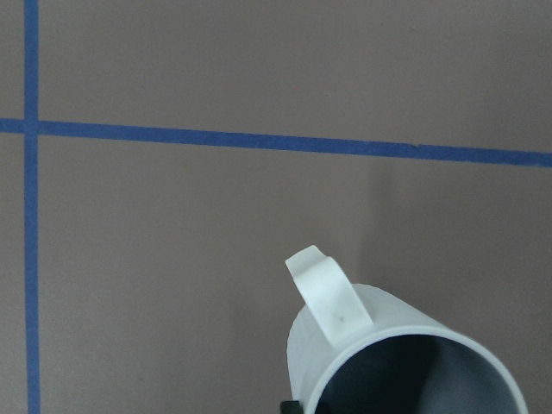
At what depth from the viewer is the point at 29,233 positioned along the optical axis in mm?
292

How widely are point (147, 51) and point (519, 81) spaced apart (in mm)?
250

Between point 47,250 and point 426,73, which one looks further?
point 47,250

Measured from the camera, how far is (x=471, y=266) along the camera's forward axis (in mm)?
282

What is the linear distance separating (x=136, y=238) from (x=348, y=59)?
19.3 cm

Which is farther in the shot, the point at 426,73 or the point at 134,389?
the point at 134,389

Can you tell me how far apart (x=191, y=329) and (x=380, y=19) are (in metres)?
0.25

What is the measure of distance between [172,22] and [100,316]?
8.50 inches

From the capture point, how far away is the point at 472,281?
0.928 ft

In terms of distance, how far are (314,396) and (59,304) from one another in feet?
0.72

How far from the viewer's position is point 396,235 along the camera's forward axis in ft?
0.92

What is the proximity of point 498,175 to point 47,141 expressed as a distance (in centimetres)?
31.4

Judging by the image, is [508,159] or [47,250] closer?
[508,159]

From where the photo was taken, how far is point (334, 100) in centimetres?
27.2

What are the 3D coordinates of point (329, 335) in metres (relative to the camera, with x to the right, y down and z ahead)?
(0.024, 0.056, 0.179)

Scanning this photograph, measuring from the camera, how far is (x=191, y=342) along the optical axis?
11.68 inches

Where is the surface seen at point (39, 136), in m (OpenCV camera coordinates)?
(-0.167, -0.051, 0.283)

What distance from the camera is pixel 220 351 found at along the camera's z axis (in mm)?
297

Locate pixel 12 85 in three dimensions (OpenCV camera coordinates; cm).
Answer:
(-18.4, -8.6, 27.9)

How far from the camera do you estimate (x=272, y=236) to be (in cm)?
28.5

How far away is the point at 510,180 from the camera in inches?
10.77
